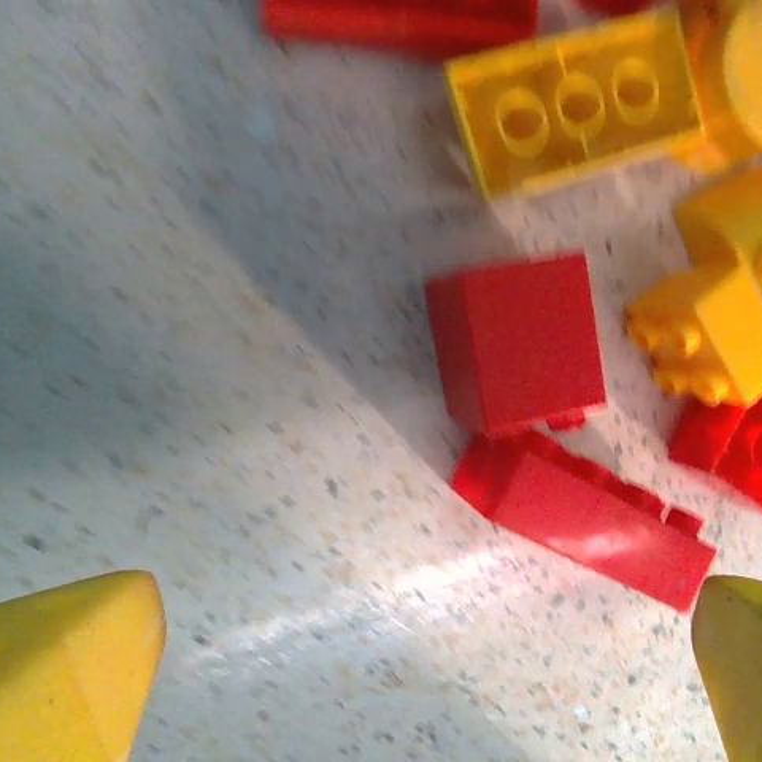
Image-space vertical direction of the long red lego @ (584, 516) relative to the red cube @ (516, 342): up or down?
down

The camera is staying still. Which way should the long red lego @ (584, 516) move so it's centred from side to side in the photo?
left

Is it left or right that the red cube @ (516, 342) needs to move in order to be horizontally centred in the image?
left

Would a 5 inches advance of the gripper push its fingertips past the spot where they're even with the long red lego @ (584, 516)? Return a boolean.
true

